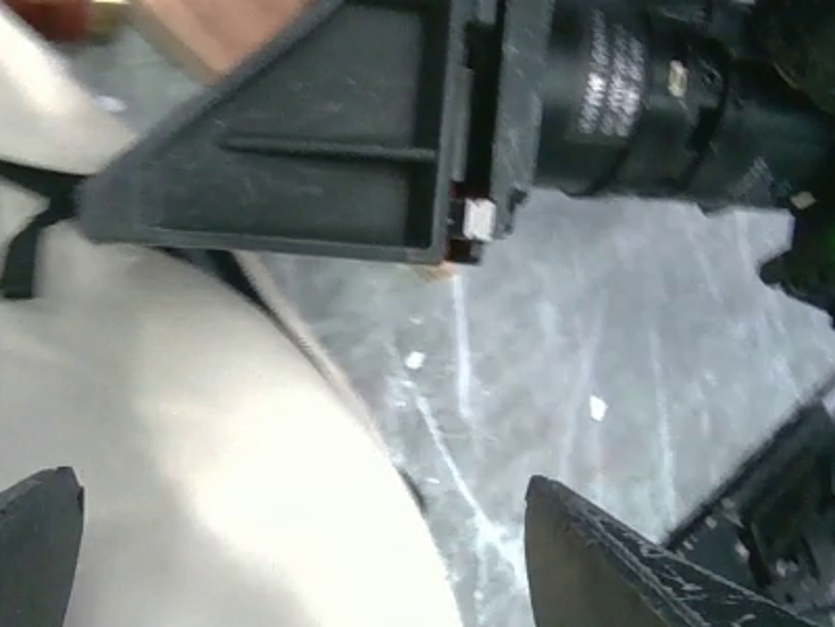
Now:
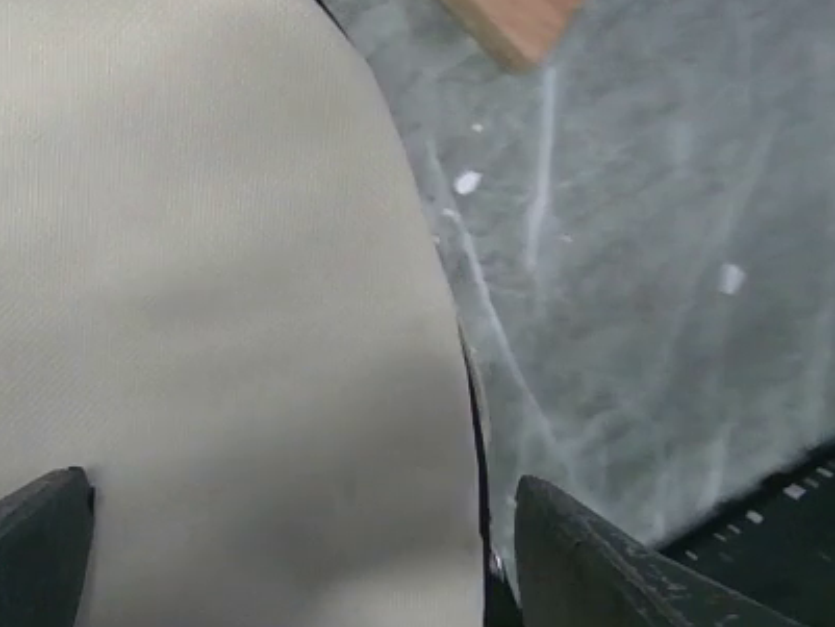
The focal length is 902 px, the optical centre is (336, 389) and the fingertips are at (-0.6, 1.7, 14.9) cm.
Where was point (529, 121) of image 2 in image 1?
[448, 313]
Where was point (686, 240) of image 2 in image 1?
[563, 384]
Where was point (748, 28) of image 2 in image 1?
[574, 233]
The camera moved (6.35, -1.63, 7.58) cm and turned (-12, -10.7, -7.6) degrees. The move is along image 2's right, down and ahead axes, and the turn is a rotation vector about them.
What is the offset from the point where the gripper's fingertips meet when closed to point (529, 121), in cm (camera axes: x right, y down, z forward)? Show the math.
Match in image 1: (448, 313)
Lens distortion: small
Corrected for the turn = (448, 313) rotated by (12, 10.7, 7.6) degrees = (657, 138)
Shift in x = 657 - 529 = 128 px
Pixels from centre = 657 - 336 = 321 px
Depth = (focal length * move right - pixels from centre * move ahead) / shift = (902 * 6.35 - 321 * 7.58) / 128 = (5727.7 - 2433.18) / 128 = 3294.52 / 128 = 25.7 cm
Right of the camera = (x - centre x) * depth / focal length = (529 - 336) * 25.7 / 902 = 5.5 cm
Down from the camera = (y - centre y) * depth / focal length = (121 - 389) * 25.7 / 902 = -7.6 cm
Offset = (right, down, depth) - fingertips = (5.5, -7.6, 25.7) - (-0.6, 1.7, 14.9) = (6.1, -9.3, 10.8) cm
Between the fingers? no
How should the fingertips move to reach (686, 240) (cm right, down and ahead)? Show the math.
Match in image 1: (563, 384)
Lens distortion: small
Corrected for the turn = (563, 384) rotated by (12, 10.7, 7.6) degrees = (772, 230)
Shift in x = 772 - 686 = 86 px
Pixels from centre = 772 - 336 = 436 px
Depth = (focal length * move right - pixels from centre * move ahead) / shift = (902 * 6.35 - 436 * 7.58) / 86 = (5727.7 - 3304.88) / 86 = 2422.82 / 86 = 28.2 cm
Right of the camera = (x - centre x) * depth / focal length = (686 - 336) * 28.2 / 902 = 10.9 cm
Down from the camera = (y - centre y) * depth / focal length = (240 - 389) * 28.2 / 902 = -4.7 cm
Offset = (right, down, depth) - fingertips = (10.9, -4.7, 28.2) - (-0.6, 1.7, 14.9) = (11.5, -6.4, 13.3) cm
Between the fingers? no
